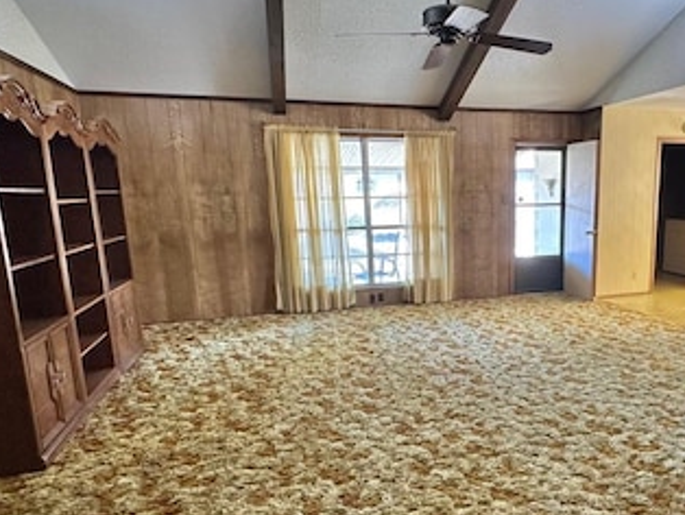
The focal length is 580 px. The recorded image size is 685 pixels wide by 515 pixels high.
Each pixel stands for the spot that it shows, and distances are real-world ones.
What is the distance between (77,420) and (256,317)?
9.63 feet

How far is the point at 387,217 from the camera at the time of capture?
6647 mm

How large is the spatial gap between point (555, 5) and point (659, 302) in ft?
11.0

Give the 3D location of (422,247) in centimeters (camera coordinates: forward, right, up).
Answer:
(660, 96, 10)

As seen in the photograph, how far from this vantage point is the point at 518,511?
7.26 feet

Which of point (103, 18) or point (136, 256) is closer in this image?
point (103, 18)

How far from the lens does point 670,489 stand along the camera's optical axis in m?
2.20

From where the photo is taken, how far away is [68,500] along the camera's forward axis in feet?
9.08

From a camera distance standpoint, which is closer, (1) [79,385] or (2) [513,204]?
(1) [79,385]

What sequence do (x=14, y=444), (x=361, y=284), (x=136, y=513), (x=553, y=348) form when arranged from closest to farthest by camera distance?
(x=136, y=513), (x=14, y=444), (x=553, y=348), (x=361, y=284)

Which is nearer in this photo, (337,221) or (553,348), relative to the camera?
(553,348)

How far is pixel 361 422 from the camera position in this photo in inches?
130

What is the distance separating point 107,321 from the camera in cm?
445

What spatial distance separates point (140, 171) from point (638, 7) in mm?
4892

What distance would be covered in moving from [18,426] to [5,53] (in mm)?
2762

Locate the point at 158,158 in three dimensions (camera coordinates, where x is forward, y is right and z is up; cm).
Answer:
(634, -167, 93)

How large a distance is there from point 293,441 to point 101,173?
120 inches

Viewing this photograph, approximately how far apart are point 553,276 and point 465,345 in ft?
9.52

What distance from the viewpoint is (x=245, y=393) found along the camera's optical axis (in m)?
3.95

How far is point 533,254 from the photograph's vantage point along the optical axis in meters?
7.02

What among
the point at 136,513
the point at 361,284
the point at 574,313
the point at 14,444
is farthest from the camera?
the point at 361,284

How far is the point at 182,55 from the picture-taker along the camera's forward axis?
5641 mm

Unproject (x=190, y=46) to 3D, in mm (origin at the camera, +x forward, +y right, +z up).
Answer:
(5511, -1170, 1746)
